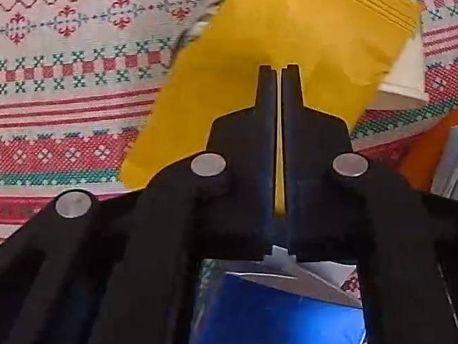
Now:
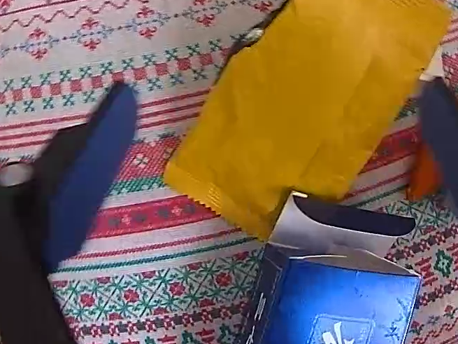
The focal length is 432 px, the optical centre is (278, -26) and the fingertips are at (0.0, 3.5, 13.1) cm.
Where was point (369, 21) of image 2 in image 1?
[318, 18]
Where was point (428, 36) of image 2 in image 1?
[390, 38]
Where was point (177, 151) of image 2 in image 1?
[134, 146]
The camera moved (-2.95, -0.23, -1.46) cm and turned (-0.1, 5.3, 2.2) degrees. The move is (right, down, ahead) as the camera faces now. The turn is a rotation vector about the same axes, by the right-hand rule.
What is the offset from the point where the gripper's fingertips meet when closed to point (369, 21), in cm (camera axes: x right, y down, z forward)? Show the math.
Match in image 1: (318, 18)
Lens distortion: small
Corrected for the turn = (318, 18) rotated by (0.1, -5.3, -2.2) degrees = (280, 16)
Shift in x = 280 - 369 = -89 px
Pixels from centre = 280 - 278 = 2 px
Depth = (focal length * move right - pixels from centre * move ahead) / shift = (432 * (-2.95) - 2 * (-1.46)) / (-89) = (-1274.4 - (-2.92)) / (-89) = -1271.48 / (-89) = 14.3 cm
Right of the camera = (x - centre x) * depth / focal length = (369 - 278) * 14.3 / 432 = 3.0 cm
Down from the camera = (y - centre y) * depth / focal length = (21 - (-26)) * 14.3 / 432 = 1.6 cm
From the fingertips = (right, down, depth) - fingertips = (3.0, 1.6, 14.3) - (0.0, 3.5, 13.1) = (3.0, -1.9, 1.2) cm
Is that point where the fingertips would close? no
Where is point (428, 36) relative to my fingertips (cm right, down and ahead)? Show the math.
Match in image 1: (390, 38)
Lens distortion: small
Corrected for the turn = (390, 38) rotated by (0.1, -5.3, -2.2) degrees = (351, 32)
Shift in x = 351 - 428 = -77 px
Pixels from centre = 351 - 278 = 73 px
Depth = (focal length * move right - pixels from centre * move ahead) / shift = (432 * (-2.95) - 73 * (-1.46)) / (-77) = (-1274.4 - (-106.58)) / (-77) = -1167.82 / (-77) = 15.2 cm
Right of the camera ~ 5.5 cm
Down from the camera ~ 2.3 cm
From the fingertips = (right, down, depth) - fingertips = (5.5, 2.3, 15.2) - (0.0, 3.5, 13.1) = (5.5, -1.2, 2.1) cm
Is that point where the fingertips would close? no
